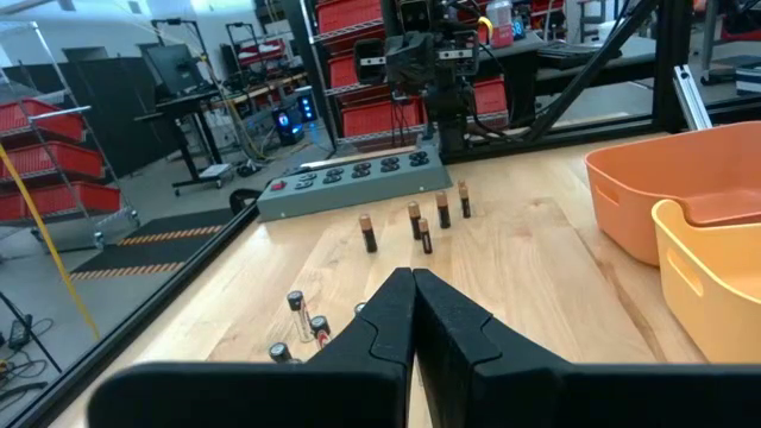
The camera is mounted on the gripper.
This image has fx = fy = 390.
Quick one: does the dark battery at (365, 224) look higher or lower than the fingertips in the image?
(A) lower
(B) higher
(B) higher
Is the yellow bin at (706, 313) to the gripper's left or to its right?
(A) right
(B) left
(A) right
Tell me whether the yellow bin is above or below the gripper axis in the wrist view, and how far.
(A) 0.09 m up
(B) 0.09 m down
(B) 0.09 m down
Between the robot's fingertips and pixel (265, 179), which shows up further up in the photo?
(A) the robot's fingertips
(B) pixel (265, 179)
(B) pixel (265, 179)
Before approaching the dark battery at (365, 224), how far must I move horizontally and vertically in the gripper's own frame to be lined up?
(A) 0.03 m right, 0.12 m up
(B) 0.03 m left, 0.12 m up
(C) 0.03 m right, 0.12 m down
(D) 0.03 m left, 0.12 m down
(D) 0.03 m left, 0.12 m down
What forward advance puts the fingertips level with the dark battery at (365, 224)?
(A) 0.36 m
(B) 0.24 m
(A) 0.36 m
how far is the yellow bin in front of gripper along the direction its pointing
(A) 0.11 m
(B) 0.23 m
(A) 0.11 m
